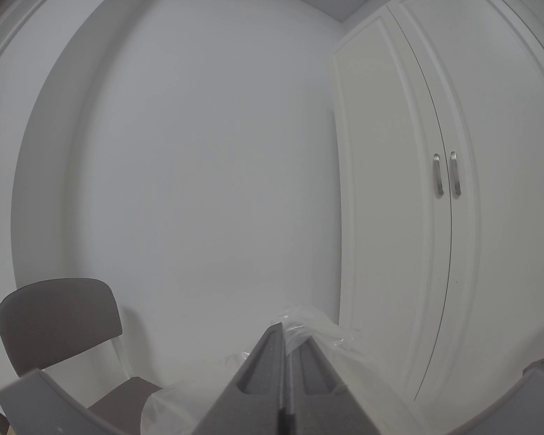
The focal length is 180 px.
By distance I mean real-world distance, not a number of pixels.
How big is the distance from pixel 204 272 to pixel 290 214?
0.451 metres

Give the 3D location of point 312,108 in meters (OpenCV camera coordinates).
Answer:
(0.225, -0.641, 0.956)

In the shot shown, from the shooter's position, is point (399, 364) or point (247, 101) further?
point (247, 101)

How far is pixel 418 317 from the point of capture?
1.201 feet

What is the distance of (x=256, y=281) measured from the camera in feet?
2.442

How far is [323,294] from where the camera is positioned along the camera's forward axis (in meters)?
0.892

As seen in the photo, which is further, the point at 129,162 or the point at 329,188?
the point at 329,188

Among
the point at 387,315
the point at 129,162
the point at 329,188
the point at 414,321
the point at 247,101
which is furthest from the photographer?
the point at 329,188

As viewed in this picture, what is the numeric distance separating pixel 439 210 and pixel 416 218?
0.070 metres

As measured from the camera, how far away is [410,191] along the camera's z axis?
42.3 centimetres

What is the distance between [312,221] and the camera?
891mm

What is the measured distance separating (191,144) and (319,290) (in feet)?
3.012

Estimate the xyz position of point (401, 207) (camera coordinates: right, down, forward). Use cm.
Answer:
(37.7, -3.5, 44.9)

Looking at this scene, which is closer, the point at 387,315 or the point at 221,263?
the point at 387,315

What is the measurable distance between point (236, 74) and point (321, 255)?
102.9cm

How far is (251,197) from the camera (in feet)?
2.509

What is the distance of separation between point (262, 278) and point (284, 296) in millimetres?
150

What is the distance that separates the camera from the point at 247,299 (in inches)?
28.37

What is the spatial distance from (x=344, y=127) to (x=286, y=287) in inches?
29.37

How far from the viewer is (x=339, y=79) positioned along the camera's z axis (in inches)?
25.62

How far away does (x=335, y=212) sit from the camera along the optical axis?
0.960 metres

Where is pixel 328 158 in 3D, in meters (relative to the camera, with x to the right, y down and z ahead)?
(0.315, -0.341, 0.972)

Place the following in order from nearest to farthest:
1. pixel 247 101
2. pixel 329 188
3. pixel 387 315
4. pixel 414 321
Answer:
1. pixel 414 321
2. pixel 387 315
3. pixel 247 101
4. pixel 329 188
